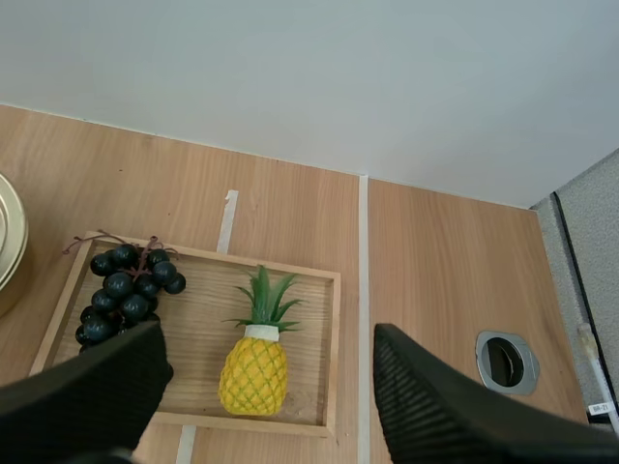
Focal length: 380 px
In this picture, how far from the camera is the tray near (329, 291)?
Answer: Approx. 41.0 centimeters
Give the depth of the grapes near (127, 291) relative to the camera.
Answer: Approx. 30.7 centimeters
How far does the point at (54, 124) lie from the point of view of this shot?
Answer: Approx. 43.3 centimeters
